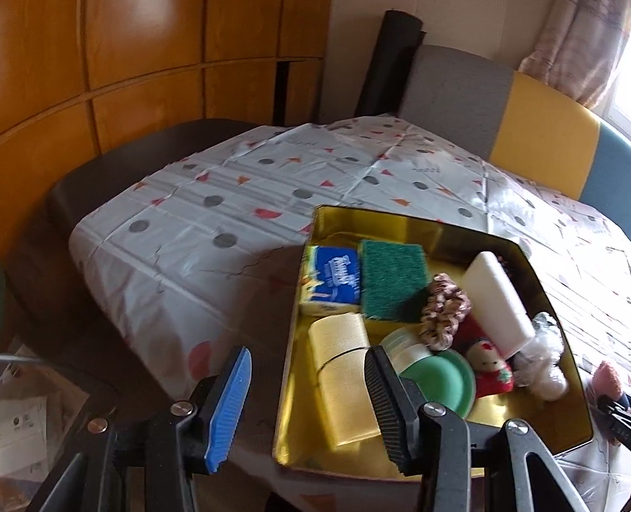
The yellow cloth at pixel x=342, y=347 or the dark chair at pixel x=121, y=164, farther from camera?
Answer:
dark chair
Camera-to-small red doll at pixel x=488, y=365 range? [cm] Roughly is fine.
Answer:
19
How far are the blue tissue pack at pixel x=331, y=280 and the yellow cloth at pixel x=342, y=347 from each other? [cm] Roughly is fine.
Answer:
7
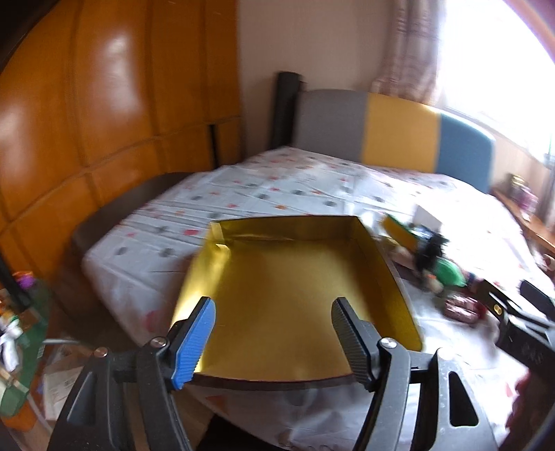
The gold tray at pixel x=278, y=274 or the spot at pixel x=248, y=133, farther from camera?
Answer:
spot at pixel x=248, y=133
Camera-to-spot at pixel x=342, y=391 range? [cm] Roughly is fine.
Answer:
19
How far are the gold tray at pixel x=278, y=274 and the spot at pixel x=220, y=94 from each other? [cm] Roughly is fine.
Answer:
129
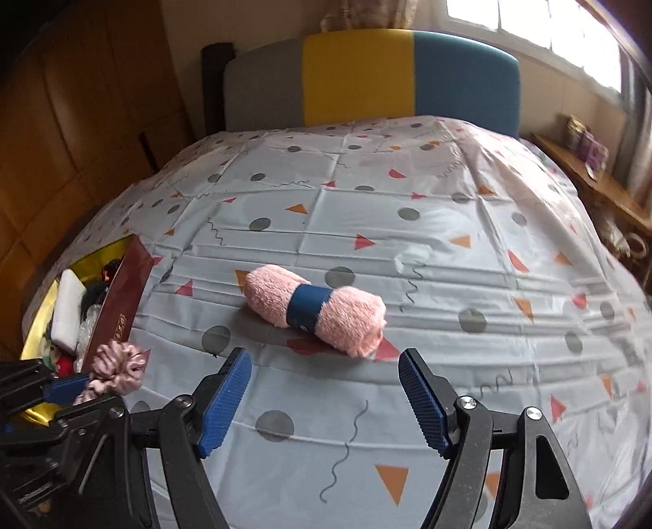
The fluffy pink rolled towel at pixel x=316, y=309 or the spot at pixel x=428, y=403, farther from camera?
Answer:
fluffy pink rolled towel at pixel x=316, y=309
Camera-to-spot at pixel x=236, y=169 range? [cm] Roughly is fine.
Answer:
47
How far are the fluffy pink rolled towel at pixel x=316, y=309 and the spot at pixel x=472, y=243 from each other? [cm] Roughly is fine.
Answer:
21
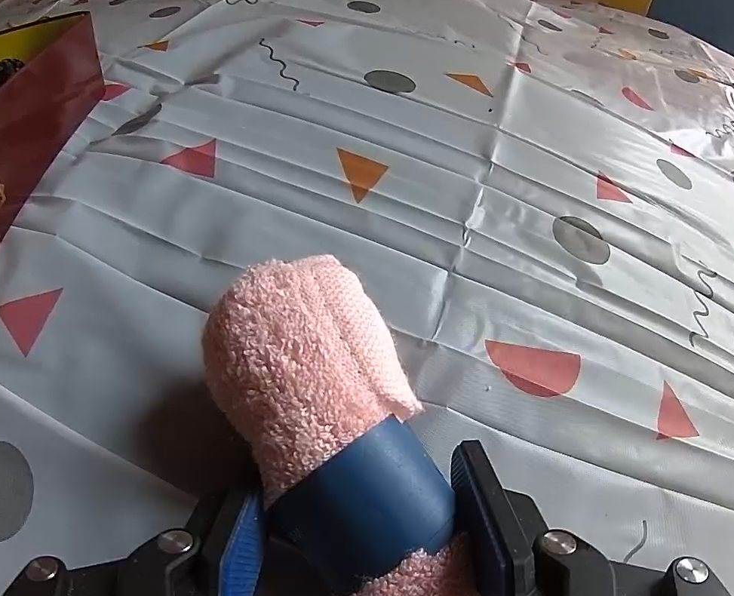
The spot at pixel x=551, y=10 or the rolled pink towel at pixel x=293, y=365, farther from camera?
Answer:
spot at pixel x=551, y=10
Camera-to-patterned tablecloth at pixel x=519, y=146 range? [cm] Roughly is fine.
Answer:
24
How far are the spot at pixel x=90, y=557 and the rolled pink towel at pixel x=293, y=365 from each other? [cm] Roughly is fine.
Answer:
8
